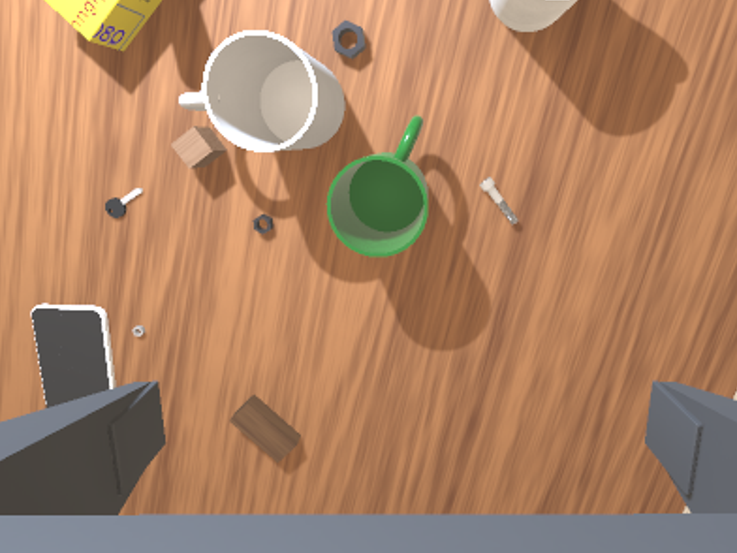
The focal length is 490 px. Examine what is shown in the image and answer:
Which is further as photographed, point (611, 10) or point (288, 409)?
point (288, 409)

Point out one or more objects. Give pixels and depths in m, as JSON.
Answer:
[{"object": "nut", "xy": [341, 32], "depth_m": 0.409}, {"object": "mug", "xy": [267, 94], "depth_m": 0.437}, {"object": "block", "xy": [198, 147], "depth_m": 0.429}, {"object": "bolt", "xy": [499, 198], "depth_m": 0.431}]

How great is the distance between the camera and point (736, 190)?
1.352 feet

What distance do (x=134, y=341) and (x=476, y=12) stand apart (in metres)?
0.460

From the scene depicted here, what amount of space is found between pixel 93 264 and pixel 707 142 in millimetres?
593

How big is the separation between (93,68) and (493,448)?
53.4 cm

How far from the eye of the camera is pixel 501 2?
36.5cm

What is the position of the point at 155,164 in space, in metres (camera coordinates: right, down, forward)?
(-0.199, -0.106, 0.471)

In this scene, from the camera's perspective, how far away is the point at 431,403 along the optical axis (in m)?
0.506

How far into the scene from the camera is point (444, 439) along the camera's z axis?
51.6 centimetres

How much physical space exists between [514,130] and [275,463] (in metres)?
0.425

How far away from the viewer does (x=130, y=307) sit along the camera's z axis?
0.515 meters

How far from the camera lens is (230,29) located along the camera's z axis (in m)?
0.429

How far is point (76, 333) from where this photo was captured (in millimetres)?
521

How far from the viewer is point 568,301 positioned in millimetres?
459

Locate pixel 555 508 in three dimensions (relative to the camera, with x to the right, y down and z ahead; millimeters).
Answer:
(204, 252, 524)
